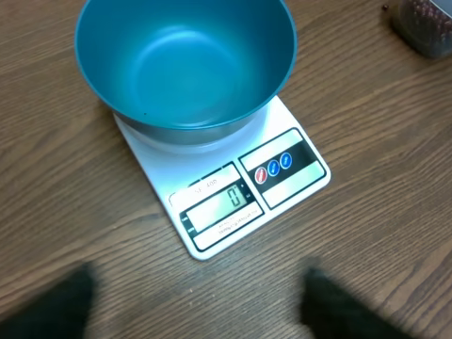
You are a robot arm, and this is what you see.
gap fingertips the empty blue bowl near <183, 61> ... 24.2cm
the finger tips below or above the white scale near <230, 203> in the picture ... Below
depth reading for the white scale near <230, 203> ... 27.0cm
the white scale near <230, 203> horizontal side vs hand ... Right
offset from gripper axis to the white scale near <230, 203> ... 2.4cm to the right, 7.3cm down
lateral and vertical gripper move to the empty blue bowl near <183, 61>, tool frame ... 2.0cm to the left, 3.7cm up
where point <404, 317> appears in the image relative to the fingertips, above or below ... Below
